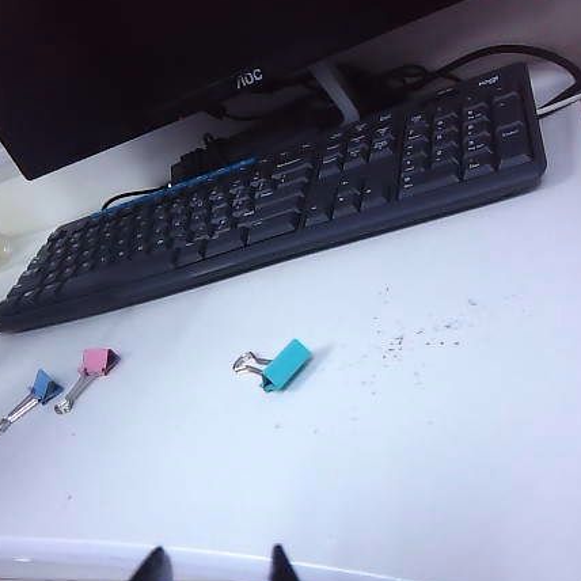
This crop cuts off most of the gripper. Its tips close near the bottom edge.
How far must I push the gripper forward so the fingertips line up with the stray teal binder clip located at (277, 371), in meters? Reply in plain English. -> The remaining forward travel before the fingers are even with the stray teal binder clip located at (277, 371) is 0.174 m.
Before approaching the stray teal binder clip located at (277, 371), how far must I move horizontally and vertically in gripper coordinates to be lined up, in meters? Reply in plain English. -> The in-plane displacement from the gripper axis to the stray teal binder clip located at (277, 371) amounts to 0.004 m right and 0.095 m down.
